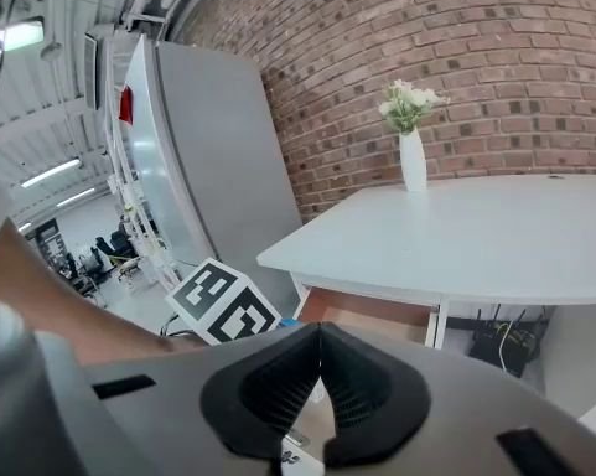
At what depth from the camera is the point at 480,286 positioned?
132 mm

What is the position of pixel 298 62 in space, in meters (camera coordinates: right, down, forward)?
(-0.026, -0.787, 0.667)

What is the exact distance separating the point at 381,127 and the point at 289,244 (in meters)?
0.582

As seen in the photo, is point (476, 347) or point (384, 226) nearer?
point (384, 226)

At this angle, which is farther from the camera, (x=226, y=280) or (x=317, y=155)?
(x=317, y=155)

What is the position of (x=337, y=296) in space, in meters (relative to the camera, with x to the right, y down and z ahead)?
(0.092, 0.140, 0.427)

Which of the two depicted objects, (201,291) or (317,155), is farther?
(317,155)

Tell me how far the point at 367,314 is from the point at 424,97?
55.5 centimetres

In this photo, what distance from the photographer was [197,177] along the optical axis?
57.1cm

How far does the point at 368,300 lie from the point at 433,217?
8.45 inches

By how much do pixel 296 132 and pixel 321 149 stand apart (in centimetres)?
16.2

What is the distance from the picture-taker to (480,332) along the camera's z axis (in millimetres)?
581

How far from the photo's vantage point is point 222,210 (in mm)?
647

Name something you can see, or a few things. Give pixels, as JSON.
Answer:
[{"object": "brick wall", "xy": [519, 35]}]

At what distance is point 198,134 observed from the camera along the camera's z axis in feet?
1.843

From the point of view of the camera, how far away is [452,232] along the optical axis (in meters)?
0.237

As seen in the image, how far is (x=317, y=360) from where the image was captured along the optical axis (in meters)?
0.096

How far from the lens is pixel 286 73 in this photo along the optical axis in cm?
72.5
